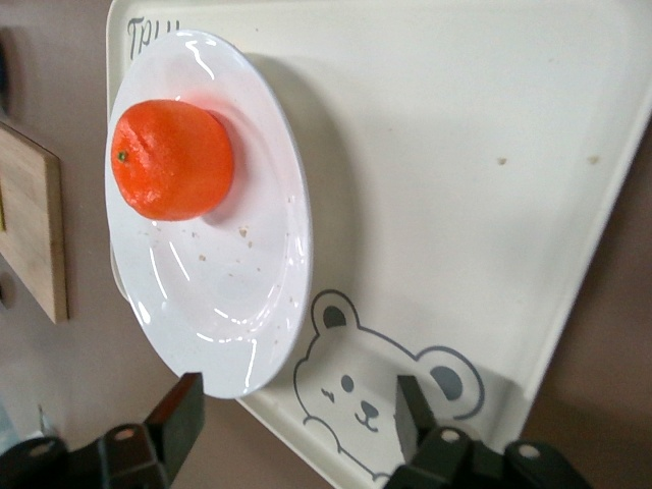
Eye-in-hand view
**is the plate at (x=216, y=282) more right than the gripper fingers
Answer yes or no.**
no

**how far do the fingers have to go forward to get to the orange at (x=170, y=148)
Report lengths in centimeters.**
roughly 5.8 centimeters

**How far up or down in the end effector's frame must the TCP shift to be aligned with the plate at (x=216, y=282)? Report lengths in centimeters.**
up: 2.1 centimeters

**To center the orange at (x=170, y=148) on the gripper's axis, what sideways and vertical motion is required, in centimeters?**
left: 7.2 centimeters and up: 10.6 centimeters

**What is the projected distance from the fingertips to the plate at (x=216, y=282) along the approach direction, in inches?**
roughly 4.5 inches

